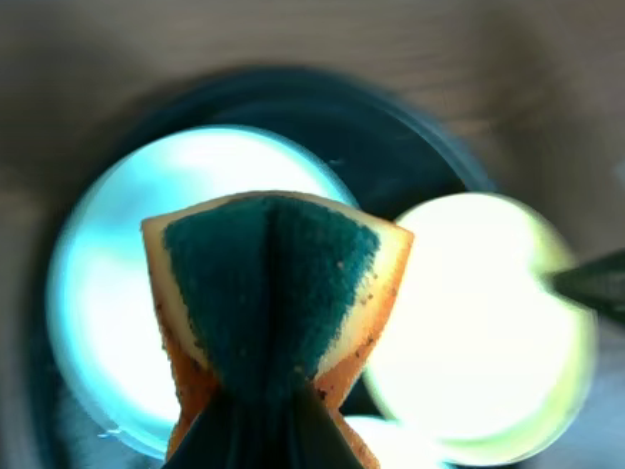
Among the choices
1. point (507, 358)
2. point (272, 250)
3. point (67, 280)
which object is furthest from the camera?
point (507, 358)

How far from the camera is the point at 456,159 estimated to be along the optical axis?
398 mm

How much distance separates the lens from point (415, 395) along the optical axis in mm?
335

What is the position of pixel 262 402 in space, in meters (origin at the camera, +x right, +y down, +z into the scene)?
(-0.008, 0.027, 0.075)

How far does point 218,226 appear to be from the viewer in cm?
8.3

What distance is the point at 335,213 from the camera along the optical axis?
8.7 centimetres

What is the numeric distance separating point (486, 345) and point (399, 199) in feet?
0.42

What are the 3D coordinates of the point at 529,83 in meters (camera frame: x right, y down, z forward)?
(0.209, -0.146, 0.472)

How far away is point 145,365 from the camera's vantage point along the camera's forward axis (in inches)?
9.84

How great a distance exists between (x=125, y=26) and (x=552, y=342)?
39.0 centimetres

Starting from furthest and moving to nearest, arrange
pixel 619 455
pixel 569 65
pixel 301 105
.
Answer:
pixel 569 65 > pixel 619 455 > pixel 301 105

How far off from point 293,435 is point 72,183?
23.2cm

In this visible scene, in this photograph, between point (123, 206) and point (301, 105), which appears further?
point (301, 105)

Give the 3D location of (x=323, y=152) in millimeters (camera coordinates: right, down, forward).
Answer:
(7, -59, 334)

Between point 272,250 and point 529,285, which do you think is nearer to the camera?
point 272,250

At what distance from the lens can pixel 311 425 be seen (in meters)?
0.07

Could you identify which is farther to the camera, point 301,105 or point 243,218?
point 301,105

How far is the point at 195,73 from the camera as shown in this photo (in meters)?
0.30

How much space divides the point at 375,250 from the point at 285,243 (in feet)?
0.06

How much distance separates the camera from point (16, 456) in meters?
0.21

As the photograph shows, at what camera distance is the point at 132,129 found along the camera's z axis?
259mm

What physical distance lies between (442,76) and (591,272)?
0.639ft
